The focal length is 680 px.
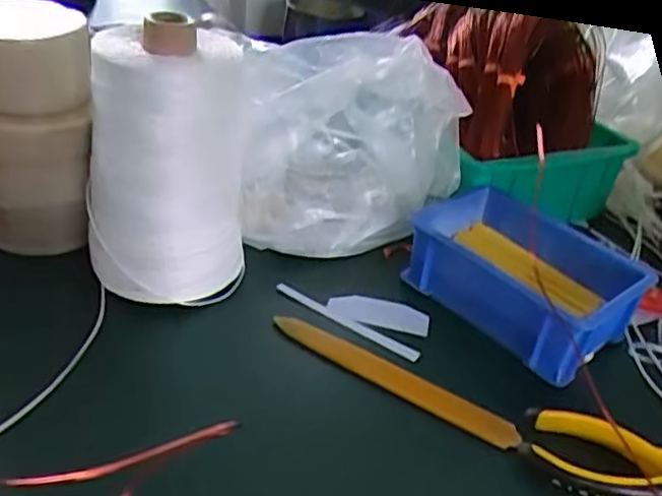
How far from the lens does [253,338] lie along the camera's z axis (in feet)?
1.550

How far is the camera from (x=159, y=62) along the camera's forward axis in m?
0.392

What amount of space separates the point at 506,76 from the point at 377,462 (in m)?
0.320

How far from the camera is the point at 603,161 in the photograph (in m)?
0.570

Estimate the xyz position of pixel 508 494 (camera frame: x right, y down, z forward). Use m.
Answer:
(0.102, 0.142, 0.389)

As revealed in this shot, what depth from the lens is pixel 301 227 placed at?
46.8cm

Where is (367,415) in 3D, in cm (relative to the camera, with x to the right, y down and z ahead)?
(2.3, 10.8, 43.5)

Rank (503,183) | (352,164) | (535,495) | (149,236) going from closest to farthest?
(535,495) < (149,236) < (352,164) < (503,183)

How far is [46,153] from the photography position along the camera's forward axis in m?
0.431

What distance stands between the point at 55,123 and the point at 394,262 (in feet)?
0.868

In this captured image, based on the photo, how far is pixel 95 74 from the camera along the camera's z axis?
40.5cm

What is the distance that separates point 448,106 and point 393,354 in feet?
0.624

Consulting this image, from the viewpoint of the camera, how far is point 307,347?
1.413ft

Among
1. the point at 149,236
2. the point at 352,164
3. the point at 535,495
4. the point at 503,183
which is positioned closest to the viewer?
the point at 535,495

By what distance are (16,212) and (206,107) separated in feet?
0.526

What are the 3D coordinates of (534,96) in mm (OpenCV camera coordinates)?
(179, -133, 594)

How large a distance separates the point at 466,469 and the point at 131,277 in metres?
0.239

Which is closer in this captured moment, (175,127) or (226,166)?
(175,127)

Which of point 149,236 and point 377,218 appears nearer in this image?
point 149,236

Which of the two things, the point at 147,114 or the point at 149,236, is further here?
the point at 149,236

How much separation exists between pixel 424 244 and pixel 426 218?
0.019m

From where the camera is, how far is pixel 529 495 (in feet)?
1.253

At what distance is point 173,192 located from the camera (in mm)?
413
